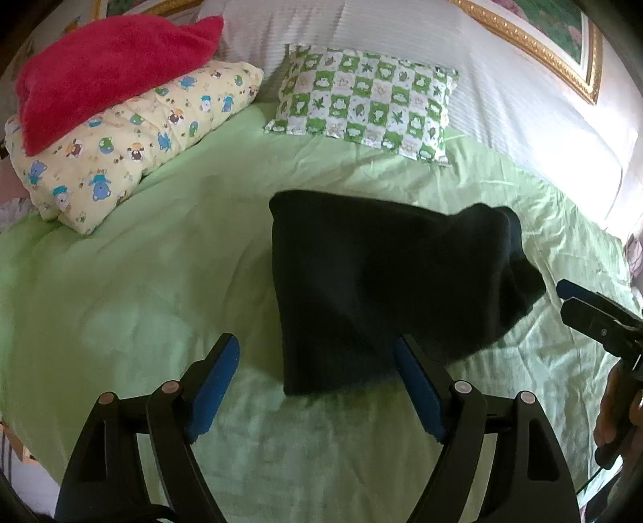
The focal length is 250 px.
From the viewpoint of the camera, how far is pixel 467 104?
1.233 feet

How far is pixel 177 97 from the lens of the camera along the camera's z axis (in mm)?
288

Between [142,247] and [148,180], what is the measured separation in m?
0.147

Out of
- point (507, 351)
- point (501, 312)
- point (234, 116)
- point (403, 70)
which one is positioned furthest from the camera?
point (234, 116)

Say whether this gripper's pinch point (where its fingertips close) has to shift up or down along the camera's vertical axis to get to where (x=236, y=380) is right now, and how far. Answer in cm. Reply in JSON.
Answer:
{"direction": "down", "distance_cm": 4.2}

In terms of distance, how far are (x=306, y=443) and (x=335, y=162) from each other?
1.171 ft

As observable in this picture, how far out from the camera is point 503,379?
0.164m

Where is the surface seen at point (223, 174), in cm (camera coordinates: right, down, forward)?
(-12.8, -12.8, 30.5)

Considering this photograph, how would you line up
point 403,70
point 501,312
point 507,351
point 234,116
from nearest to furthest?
point 501,312 → point 507,351 → point 403,70 → point 234,116

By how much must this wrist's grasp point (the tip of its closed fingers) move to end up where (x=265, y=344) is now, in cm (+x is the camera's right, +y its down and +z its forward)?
(-3.7, 2.0, 4.1)

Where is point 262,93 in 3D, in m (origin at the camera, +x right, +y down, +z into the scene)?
(-0.122, -0.393, 0.447)

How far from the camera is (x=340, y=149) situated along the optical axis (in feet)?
1.266

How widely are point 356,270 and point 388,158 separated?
319mm

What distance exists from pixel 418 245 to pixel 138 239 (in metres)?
0.273

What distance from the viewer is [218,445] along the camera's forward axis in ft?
0.385

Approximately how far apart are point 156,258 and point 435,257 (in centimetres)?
24.5

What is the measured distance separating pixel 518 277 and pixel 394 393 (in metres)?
0.148

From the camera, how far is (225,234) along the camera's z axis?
239mm

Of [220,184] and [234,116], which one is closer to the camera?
[220,184]

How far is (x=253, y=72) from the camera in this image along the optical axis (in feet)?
1.293

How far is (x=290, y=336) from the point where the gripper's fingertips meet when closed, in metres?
0.014

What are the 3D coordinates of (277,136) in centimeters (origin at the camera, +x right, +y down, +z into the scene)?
(-7.0, -23.9, 40.0)

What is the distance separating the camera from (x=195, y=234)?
0.233 meters

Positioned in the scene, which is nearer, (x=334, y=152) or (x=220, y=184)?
(x=220, y=184)

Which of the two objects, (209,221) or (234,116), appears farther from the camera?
(234,116)

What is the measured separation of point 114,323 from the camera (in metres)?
0.154

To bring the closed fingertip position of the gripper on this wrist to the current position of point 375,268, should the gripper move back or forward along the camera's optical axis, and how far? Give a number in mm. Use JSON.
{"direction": "forward", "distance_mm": 27}
